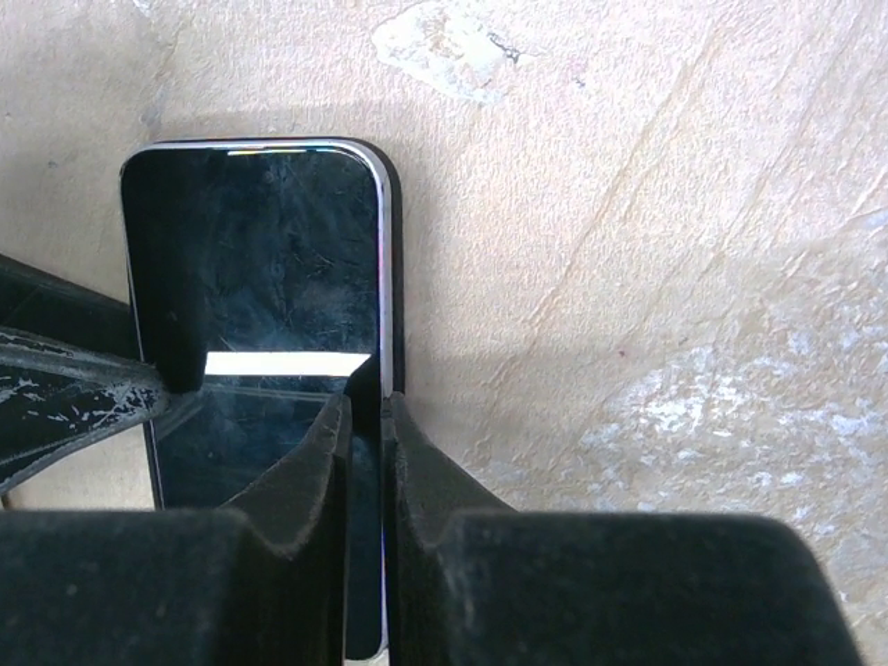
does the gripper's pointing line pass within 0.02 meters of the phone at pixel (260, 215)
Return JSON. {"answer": false}
